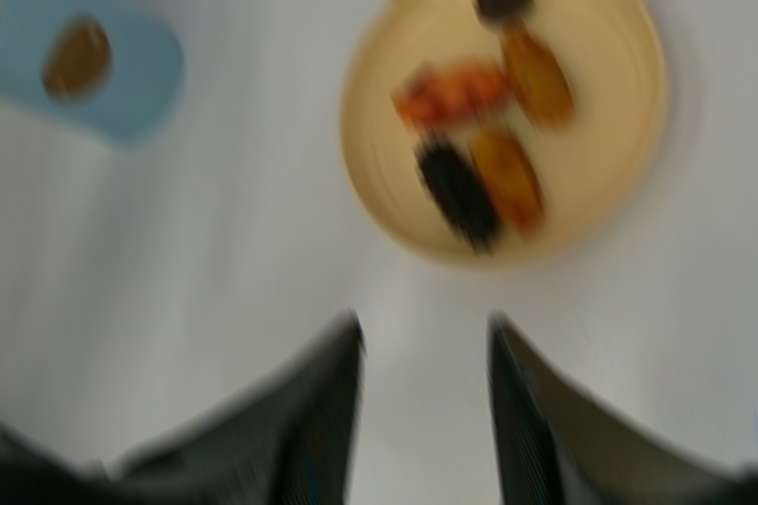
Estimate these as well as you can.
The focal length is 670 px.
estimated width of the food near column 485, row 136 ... 3 centimetres
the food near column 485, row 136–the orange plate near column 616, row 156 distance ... 8 centimetres
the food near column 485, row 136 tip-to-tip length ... 7 centimetres
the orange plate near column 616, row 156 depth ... 37 centimetres
